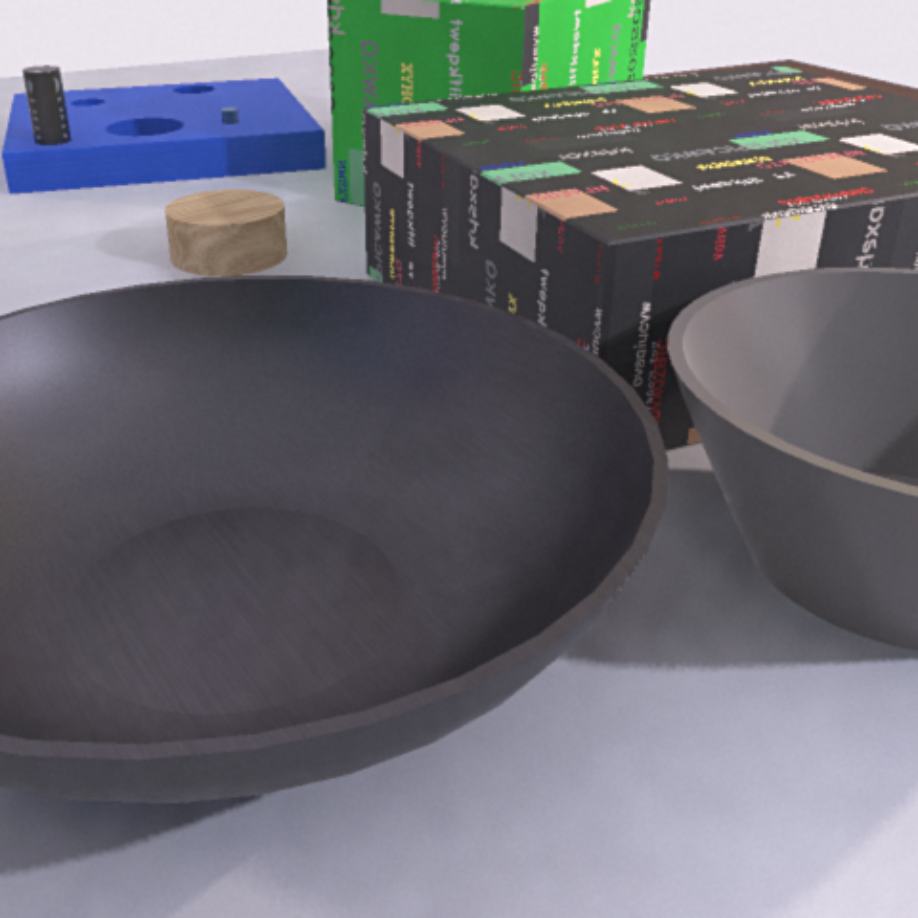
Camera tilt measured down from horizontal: 30°
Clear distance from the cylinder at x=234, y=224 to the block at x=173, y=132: 0.102 m
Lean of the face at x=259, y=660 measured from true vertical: 90°
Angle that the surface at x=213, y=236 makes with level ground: 90°
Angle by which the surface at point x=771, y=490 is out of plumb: 25°
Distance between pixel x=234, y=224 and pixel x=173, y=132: 0.172 m
